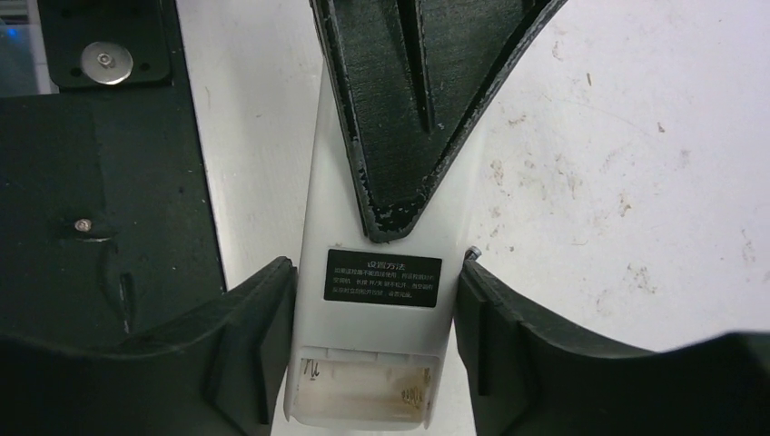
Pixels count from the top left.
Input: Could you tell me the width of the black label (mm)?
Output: 16
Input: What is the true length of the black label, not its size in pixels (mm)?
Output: 36
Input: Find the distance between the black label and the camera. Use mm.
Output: 125
